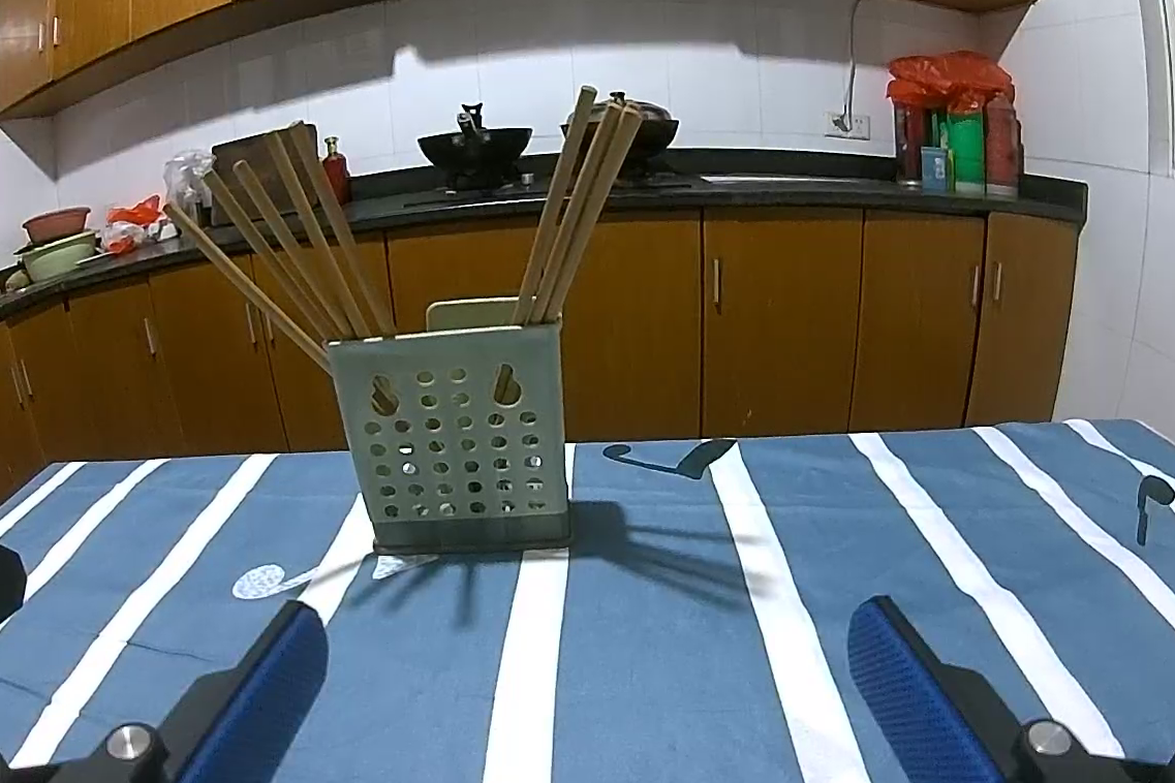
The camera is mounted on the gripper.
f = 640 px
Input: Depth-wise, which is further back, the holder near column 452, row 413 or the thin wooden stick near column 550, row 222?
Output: The holder
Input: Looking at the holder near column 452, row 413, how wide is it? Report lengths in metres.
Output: About 0.128 m
